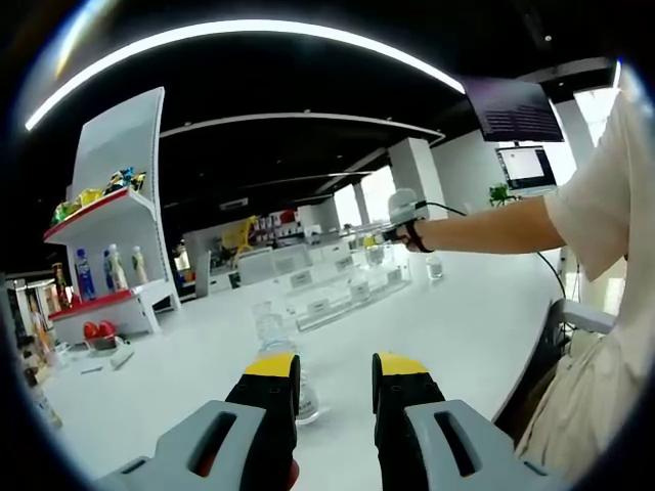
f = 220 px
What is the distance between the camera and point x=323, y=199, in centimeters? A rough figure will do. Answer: 563 centimeters
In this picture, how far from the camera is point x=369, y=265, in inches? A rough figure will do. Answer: 22 inches
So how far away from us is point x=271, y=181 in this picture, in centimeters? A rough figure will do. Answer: 520 centimeters
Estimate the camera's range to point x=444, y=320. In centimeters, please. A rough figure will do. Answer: 32 centimeters
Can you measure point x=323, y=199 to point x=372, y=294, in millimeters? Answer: 5325 millimeters
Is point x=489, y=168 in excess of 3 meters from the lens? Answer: yes
